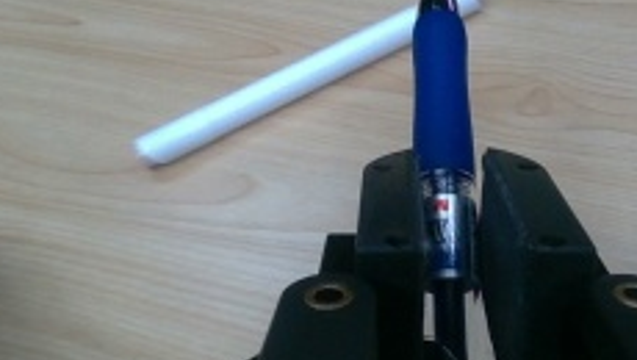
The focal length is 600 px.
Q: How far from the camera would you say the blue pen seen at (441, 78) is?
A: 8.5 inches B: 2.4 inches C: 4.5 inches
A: C
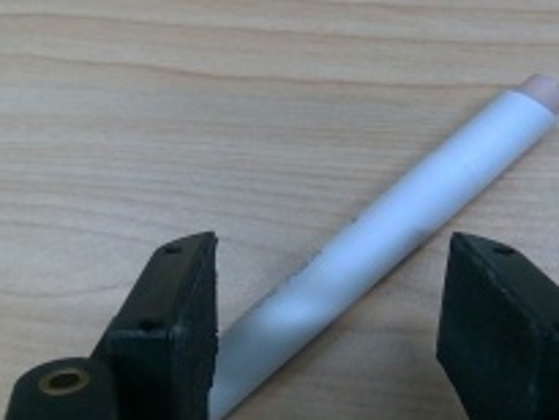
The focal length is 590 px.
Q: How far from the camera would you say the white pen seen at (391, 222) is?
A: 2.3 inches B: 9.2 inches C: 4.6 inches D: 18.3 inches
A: C
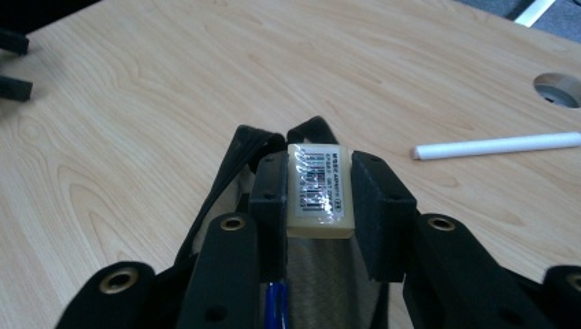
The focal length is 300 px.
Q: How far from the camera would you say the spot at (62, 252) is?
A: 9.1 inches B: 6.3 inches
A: A
